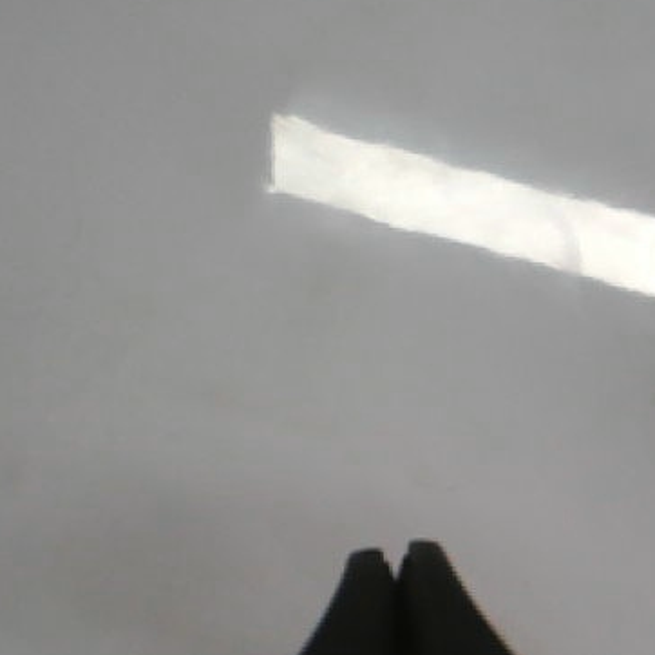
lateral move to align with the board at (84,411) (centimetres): left: 7.0
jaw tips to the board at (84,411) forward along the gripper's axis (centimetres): 8.6
